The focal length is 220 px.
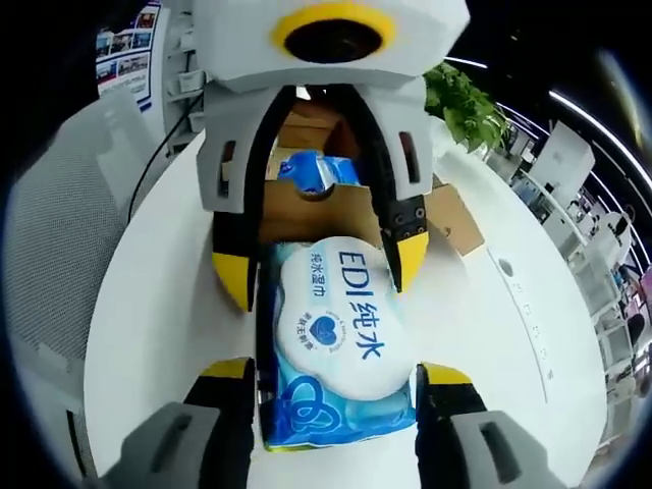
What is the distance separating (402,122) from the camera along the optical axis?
3.05 inches

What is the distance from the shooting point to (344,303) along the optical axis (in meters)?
0.118

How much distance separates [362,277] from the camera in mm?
134

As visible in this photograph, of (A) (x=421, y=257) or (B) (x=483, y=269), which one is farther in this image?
(B) (x=483, y=269)

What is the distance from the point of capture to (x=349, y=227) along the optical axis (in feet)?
0.603

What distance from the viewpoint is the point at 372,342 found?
10.5 cm

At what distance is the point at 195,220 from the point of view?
21.7cm

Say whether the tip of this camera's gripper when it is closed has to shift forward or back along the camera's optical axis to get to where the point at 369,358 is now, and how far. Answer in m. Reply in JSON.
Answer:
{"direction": "back", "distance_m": 0.028}

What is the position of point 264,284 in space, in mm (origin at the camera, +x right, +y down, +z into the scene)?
(-63, 20, 185)

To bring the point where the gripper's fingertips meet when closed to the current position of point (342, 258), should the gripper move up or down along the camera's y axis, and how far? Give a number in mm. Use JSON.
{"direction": "up", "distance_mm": 58}

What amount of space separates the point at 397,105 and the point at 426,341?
194 millimetres

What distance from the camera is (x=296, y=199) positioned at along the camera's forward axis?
152mm

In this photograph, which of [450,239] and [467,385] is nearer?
[467,385]

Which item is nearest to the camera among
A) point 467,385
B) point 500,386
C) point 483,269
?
point 467,385

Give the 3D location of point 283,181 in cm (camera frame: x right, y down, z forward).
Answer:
(-3.6, -5.7, 14.0)

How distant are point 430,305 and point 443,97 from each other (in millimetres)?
540

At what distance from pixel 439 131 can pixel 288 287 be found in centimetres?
62.9

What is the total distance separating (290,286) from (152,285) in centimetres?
16.2

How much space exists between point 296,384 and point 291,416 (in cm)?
1.8

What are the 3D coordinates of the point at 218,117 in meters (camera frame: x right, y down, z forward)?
(-0.049, -0.062, 0.066)

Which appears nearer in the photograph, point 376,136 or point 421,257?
point 376,136

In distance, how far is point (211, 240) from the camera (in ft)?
0.673

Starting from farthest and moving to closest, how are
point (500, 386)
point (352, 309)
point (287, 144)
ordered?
1. point (287, 144)
2. point (500, 386)
3. point (352, 309)

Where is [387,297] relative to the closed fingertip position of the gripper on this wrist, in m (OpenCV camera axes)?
(0.021, -0.034, 0.001)

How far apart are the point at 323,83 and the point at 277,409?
0.489 ft

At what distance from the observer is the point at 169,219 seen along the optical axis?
21.0 centimetres

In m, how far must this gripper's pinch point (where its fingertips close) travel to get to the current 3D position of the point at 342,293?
0.039
